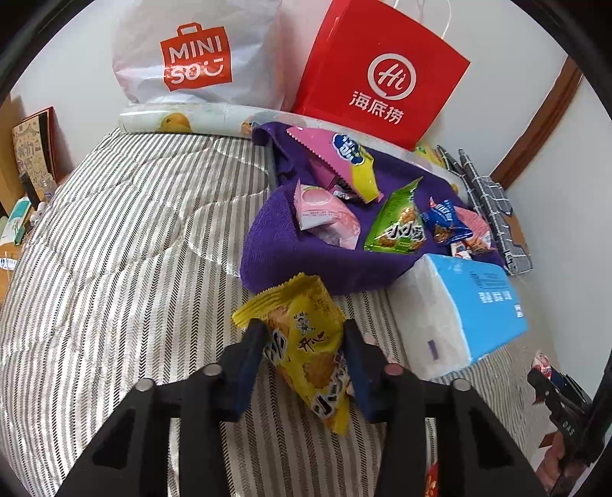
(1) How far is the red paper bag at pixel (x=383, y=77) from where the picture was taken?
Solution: 25.8cm
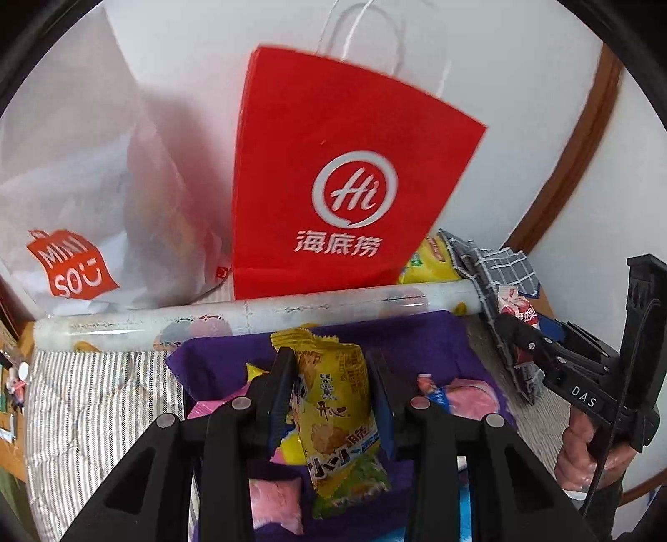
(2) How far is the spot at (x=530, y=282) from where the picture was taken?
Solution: 44.6cm
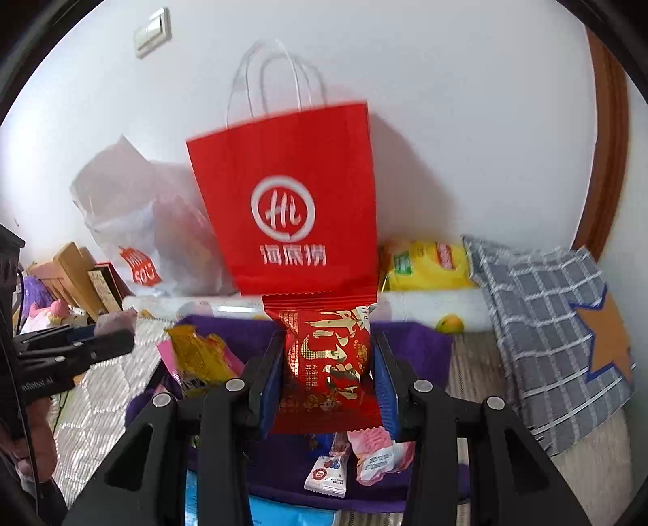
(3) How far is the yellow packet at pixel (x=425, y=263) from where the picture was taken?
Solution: 34.7cm
